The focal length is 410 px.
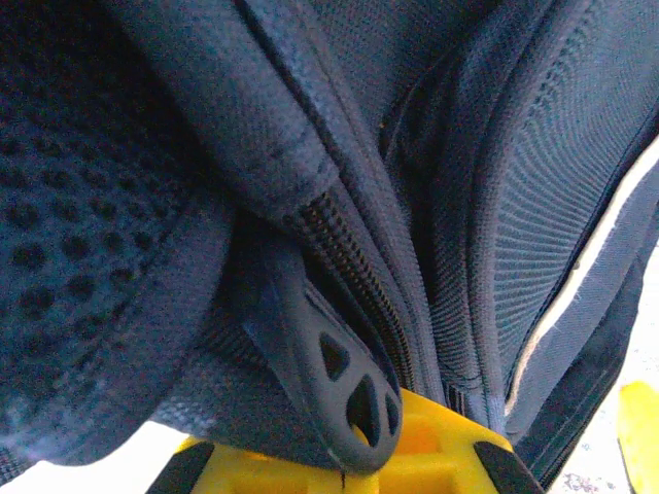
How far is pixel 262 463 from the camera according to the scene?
0.058 metres

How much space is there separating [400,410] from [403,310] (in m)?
0.021

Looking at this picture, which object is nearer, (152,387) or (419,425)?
(152,387)

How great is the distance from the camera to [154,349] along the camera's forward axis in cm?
4.7

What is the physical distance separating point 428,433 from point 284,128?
0.054 meters

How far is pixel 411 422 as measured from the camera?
70mm

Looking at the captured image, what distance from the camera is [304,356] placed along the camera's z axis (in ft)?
0.176

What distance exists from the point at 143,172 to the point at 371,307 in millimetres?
44

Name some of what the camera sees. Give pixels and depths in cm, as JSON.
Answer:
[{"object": "zip track", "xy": [360, 268], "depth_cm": 6.9}]

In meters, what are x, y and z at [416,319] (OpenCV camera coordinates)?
(0.018, 0.016, 0.088)

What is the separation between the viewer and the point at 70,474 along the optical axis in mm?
136

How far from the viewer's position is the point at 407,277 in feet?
0.267

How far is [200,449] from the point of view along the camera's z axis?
0.061 meters

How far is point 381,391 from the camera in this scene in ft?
0.216

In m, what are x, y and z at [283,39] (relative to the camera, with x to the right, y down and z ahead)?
(-0.006, -0.026, 0.050)

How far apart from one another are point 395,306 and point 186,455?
44mm
